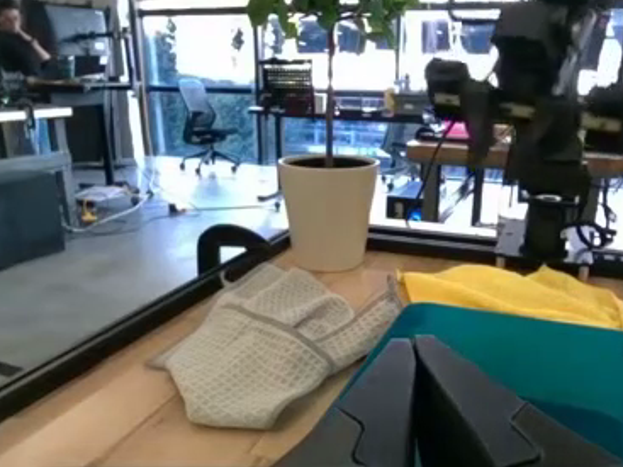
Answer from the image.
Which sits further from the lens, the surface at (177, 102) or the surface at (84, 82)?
the surface at (177, 102)
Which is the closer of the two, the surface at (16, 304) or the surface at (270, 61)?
the surface at (16, 304)
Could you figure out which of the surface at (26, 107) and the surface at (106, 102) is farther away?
the surface at (106, 102)
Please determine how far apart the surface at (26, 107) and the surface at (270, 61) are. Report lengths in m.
1.9 metres
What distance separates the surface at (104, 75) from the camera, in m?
4.2 metres
